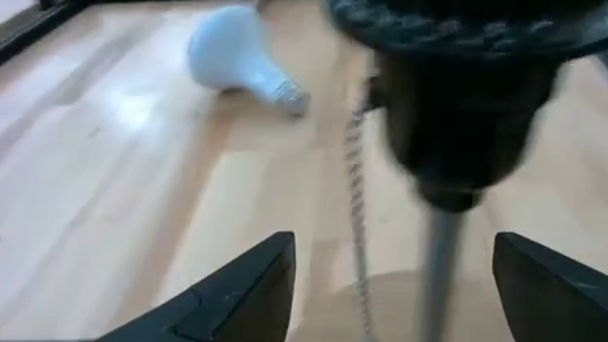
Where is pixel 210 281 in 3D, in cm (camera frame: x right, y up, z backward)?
(-1.6, -1.9, -8.0)

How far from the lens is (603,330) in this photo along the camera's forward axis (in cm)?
6.1

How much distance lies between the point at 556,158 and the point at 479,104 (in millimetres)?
334

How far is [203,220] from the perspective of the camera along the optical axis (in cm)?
34.3

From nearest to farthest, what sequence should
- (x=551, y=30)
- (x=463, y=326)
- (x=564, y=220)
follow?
(x=551, y=30), (x=463, y=326), (x=564, y=220)

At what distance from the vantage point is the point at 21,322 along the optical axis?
0.294m

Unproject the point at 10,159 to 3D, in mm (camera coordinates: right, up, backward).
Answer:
(-268, 11, -438)

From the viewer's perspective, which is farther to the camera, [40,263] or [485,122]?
[40,263]

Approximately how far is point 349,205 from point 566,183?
6.77 inches

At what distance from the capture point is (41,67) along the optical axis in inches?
23.68

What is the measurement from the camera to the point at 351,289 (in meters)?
0.279

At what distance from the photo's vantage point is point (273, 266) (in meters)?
0.087

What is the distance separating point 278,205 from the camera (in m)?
0.347

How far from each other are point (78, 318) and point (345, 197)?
0.634 feet

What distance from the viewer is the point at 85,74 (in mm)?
570

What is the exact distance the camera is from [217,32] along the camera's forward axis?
0.433 meters

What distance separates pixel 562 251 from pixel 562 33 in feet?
0.865

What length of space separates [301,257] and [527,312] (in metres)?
0.226

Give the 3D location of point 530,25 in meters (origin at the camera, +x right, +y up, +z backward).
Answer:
(0.035, 0.023, -0.065)

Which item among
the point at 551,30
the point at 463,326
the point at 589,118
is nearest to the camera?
the point at 551,30

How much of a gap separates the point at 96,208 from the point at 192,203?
0.250 ft

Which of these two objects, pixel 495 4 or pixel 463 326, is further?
pixel 463 326

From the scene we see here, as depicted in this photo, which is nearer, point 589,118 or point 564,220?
point 564,220
